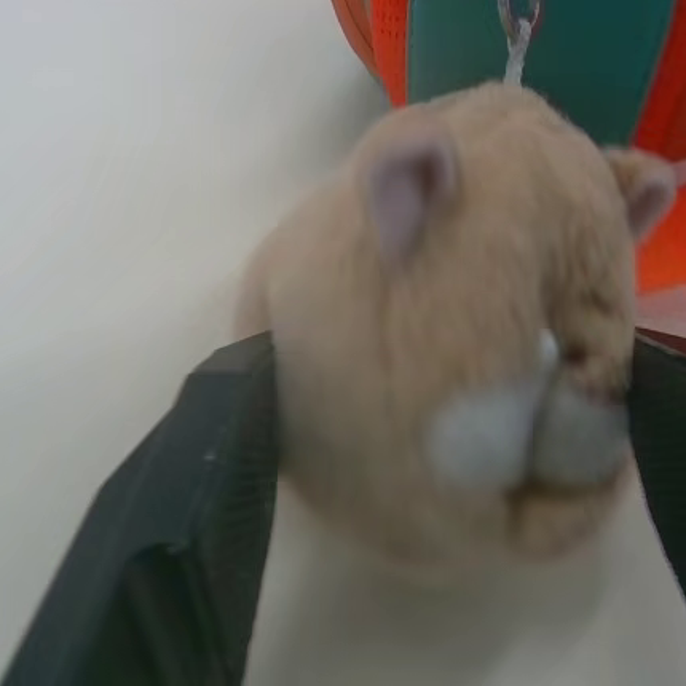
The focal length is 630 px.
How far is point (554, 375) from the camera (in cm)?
8.4
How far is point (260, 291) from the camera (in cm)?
10.1
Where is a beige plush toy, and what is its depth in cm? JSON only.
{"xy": [460, 305], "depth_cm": 8.0}
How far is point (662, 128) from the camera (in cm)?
12.7
